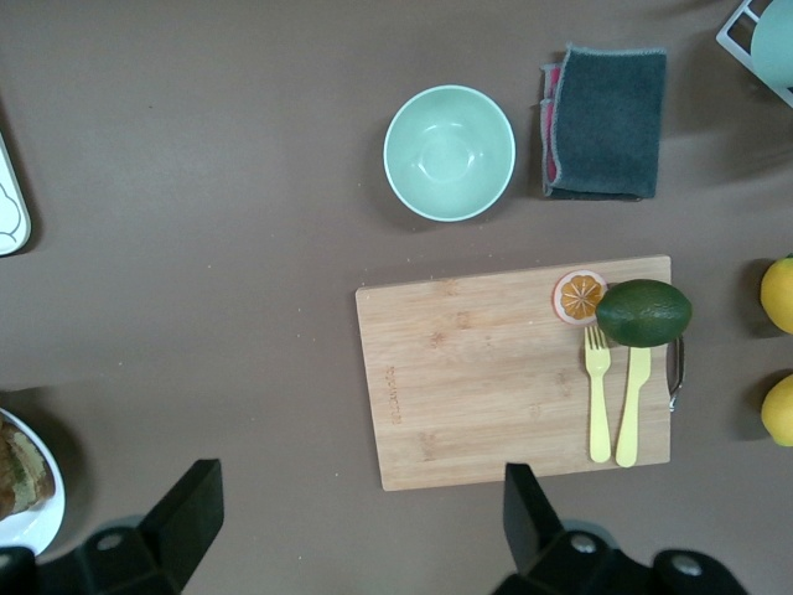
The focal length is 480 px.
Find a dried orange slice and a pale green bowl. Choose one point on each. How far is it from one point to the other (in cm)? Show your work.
Dried orange slice: pixel (579, 290), depth ≈ 49.3 cm
Pale green bowl: pixel (450, 139), depth ≈ 47.0 cm
Gap in the image plane ≈ 20.0 cm
Depth gap = 49.3 - 47.0 = 2.3 cm
Distance = √(gap in the image plane² + depth gap²) = √(20.0² + 2.3²) = 20.1 cm
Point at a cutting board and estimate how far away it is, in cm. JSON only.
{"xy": [477, 378], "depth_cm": 51.9}
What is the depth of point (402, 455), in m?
0.541
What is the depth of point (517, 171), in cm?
48.8
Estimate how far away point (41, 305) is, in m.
0.527
